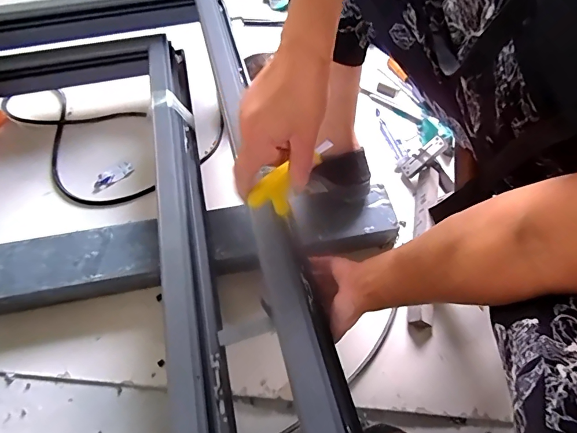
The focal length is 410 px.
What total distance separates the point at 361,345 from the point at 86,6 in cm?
85.8

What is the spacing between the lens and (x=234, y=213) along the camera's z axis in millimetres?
729

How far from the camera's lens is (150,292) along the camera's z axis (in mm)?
709

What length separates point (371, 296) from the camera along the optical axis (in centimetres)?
44.7

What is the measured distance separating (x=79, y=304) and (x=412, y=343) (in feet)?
1.80

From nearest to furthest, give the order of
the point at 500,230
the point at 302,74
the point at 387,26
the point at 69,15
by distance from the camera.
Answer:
the point at 500,230 < the point at 302,74 < the point at 387,26 < the point at 69,15

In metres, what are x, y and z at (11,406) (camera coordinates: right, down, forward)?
(-0.401, 0.277, 0.634)

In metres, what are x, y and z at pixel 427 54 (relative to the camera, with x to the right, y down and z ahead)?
(0.152, -0.177, 0.441)

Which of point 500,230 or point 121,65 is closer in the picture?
point 500,230

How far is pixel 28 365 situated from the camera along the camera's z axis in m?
0.66

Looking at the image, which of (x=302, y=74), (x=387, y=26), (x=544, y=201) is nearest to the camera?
(x=544, y=201)

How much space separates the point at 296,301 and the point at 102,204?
50.1 centimetres

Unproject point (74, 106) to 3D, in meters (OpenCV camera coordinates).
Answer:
(-0.478, -0.248, 0.969)

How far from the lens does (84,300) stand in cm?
71.3

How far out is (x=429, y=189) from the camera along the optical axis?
76.0 cm

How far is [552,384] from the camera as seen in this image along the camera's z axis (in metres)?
0.21

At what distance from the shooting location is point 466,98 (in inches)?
16.46

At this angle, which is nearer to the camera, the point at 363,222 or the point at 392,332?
the point at 392,332

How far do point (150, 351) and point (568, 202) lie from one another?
609mm

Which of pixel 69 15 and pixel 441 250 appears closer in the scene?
pixel 441 250

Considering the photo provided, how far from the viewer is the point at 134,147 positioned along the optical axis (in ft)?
2.94

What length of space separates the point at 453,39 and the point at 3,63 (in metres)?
0.90

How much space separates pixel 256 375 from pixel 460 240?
0.41 m
